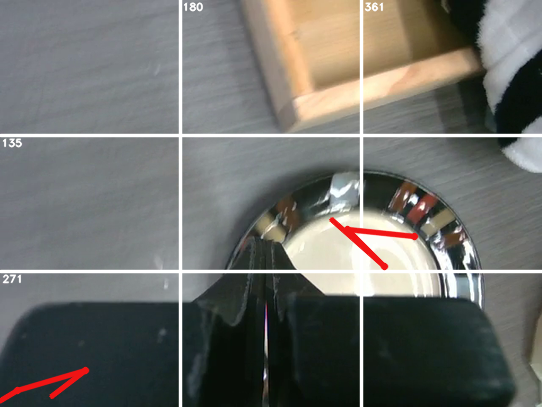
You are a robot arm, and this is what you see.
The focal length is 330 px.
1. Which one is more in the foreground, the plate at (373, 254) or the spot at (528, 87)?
Should be the spot at (528, 87).
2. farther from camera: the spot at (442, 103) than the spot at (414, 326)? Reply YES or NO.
YES
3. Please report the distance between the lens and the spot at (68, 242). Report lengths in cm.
The depth is 24.1cm.
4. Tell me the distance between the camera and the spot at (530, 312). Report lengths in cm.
It's about 32.3cm away.
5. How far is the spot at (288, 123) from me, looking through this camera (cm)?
I'd estimate 24.8cm.
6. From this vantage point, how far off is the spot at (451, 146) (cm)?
I'd estimate 30.0cm.
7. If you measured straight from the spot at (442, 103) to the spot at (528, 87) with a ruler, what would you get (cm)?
Close to 8.5cm.
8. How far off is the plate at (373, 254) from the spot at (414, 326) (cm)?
The distance is about 25.6cm.
